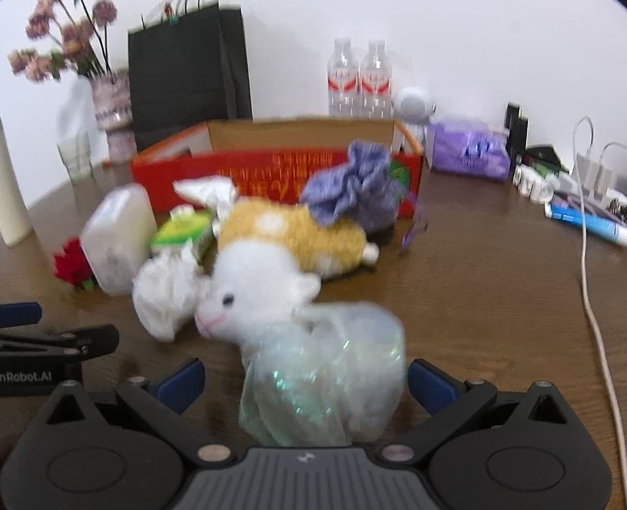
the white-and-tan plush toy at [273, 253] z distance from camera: 17.5 cm
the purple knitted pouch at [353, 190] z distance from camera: 18.5 cm
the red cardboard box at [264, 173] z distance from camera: 31.6 cm
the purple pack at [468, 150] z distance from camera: 42.7 cm
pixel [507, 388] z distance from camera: 14.4 cm
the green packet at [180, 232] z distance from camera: 25.8 cm
